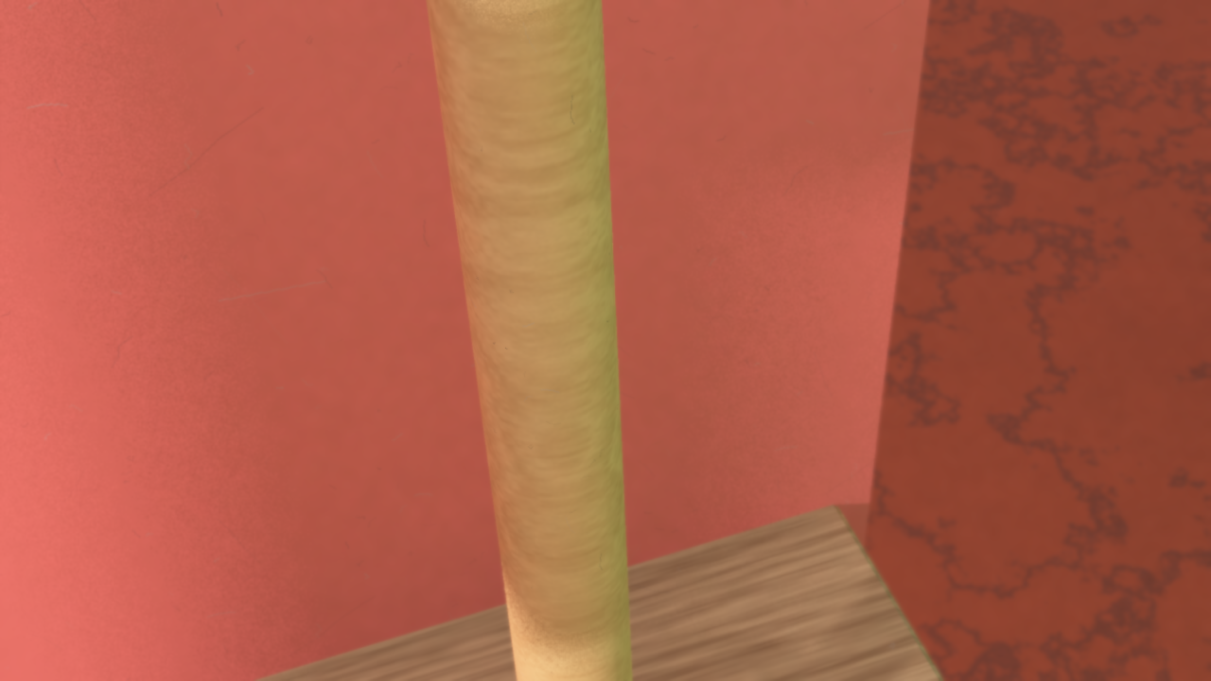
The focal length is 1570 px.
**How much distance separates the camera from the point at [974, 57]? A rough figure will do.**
about 7 feet

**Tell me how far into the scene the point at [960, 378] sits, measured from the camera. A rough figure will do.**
about 5 feet

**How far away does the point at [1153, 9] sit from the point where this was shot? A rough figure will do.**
about 7 feet

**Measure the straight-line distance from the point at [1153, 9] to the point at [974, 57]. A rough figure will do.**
about 1 foot

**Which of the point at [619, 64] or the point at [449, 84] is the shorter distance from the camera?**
the point at [449, 84]

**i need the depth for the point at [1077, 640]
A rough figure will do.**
about 5 feet

